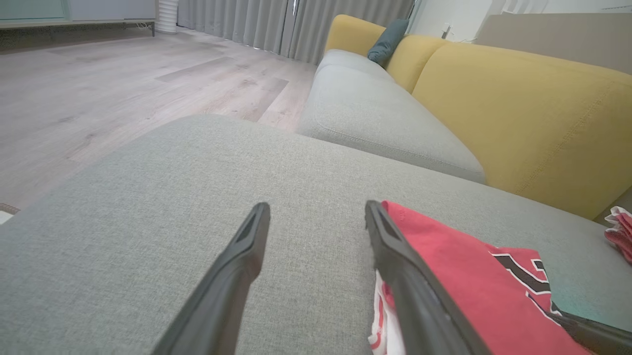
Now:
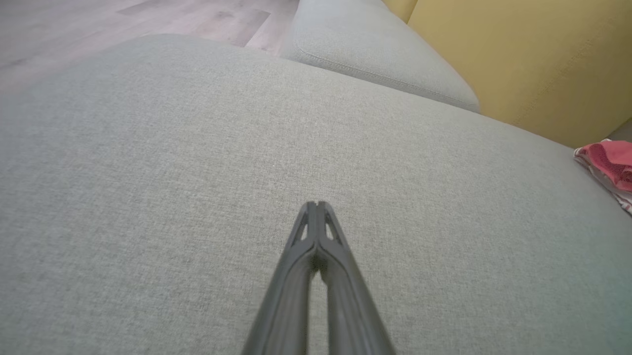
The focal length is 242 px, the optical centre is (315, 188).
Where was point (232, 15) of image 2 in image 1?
[255, 82]
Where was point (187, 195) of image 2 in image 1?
hidden
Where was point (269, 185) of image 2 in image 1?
[300, 267]
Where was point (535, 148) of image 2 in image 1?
[540, 221]
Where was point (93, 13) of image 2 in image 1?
[135, 79]
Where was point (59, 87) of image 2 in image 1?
[123, 168]
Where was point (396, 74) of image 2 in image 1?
[404, 146]
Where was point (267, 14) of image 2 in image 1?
[286, 81]
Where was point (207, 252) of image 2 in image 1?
[249, 332]
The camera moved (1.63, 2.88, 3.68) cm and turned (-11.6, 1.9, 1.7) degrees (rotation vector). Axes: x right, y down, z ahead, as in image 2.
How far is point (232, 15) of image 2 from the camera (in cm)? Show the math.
Same point in image 1: (255, 82)
Lens distortion: small
Corrected for the turn = (255, 82) rotated by (11.6, -1.9, -1.7) degrees = (234, 18)
Parallax in y = 18 − 15 = 3 px, too small to triangulate
Depth ≈ 173.9 cm
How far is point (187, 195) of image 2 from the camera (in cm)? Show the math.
Same point in image 1: hidden, so can't triangulate
Depth ≈ 16.7 cm
